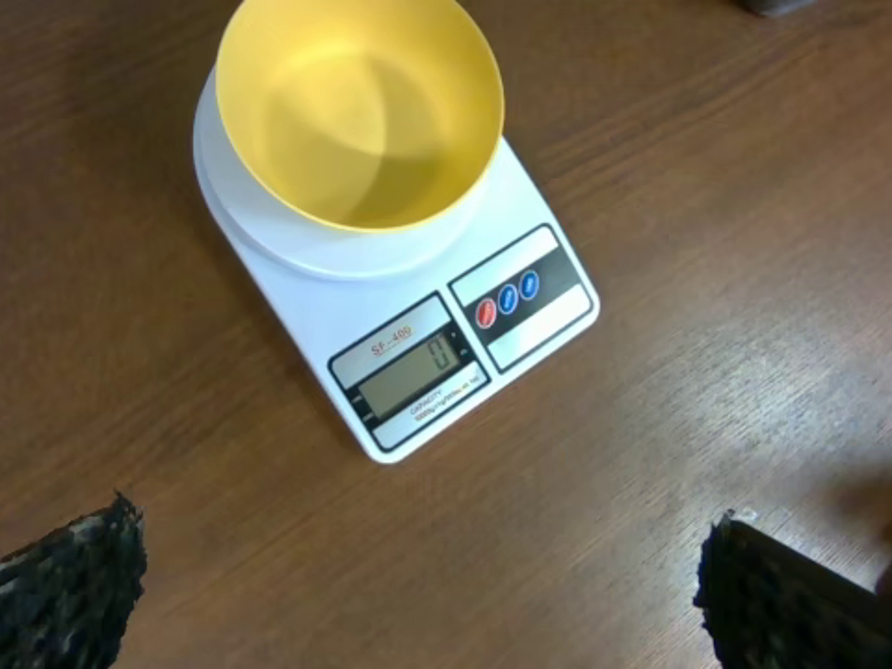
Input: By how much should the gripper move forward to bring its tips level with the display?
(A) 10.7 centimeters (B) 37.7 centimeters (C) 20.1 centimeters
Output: C
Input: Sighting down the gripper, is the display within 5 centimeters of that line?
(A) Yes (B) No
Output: B
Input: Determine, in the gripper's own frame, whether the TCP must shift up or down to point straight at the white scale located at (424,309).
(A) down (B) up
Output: A
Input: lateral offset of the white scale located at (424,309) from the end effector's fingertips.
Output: 0.4 centimeters to the left.
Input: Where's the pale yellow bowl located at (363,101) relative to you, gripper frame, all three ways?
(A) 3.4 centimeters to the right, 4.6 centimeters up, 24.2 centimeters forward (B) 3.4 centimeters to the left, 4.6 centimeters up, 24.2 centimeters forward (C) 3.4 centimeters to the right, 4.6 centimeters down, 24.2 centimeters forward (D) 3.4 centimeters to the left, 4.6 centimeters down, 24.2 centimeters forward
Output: B
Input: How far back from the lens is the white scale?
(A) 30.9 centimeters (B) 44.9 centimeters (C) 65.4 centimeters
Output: A
